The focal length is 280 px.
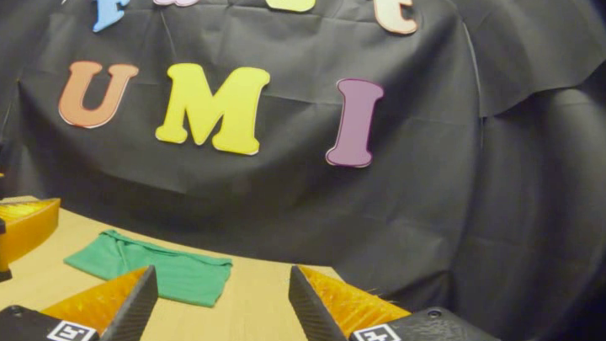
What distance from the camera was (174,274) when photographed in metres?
0.515

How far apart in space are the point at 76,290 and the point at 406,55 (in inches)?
45.96

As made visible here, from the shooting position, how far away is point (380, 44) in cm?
85.1

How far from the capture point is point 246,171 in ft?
2.631

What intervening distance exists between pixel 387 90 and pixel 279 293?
743mm

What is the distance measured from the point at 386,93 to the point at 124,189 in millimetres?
942

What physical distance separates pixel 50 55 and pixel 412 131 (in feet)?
4.860

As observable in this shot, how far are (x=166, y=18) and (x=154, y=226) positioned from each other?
0.897m

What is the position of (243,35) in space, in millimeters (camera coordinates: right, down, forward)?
(-180, -532, 816)

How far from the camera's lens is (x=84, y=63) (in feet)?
2.362

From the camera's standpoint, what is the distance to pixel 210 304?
0.440m

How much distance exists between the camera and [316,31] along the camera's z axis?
848mm

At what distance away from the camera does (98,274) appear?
0.380 meters

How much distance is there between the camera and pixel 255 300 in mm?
514

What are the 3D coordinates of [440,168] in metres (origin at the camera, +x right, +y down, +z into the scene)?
(0.471, 0.003, 0.824)

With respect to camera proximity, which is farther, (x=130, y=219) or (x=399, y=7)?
(x=399, y=7)

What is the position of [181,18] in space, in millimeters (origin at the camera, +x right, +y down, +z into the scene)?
(-422, -662, 792)

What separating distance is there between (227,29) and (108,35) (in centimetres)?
52.2

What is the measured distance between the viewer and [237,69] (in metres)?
0.807
